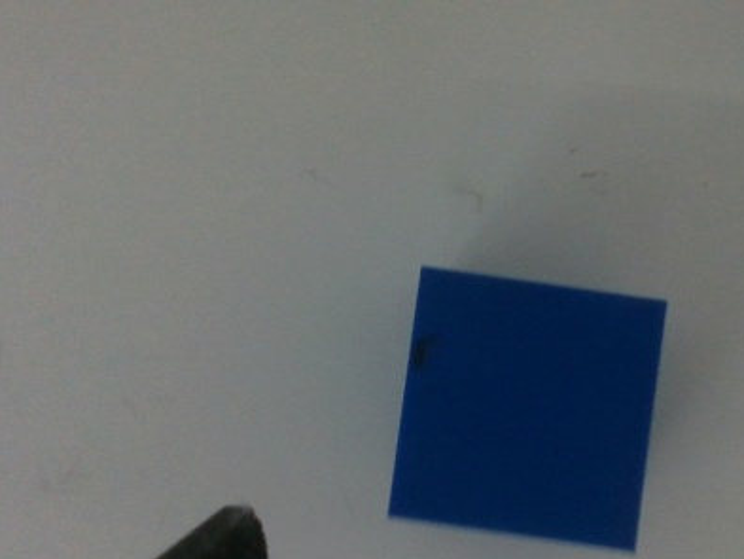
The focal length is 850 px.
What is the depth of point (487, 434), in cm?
17.0
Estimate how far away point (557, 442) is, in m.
0.170
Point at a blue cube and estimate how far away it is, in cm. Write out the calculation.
Pixel: (534, 353)
Opposite edges: (510, 531), (545, 285)
Size in the image = √((545 − 510)² + (531 − 285)²) = 248 px
Actual size ≈ 5.0 cm
Distance = focal length × actual size ÷ size in the image = 850 × 5.0 ÷ 248 = 17.1 cm
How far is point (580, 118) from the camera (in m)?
0.225
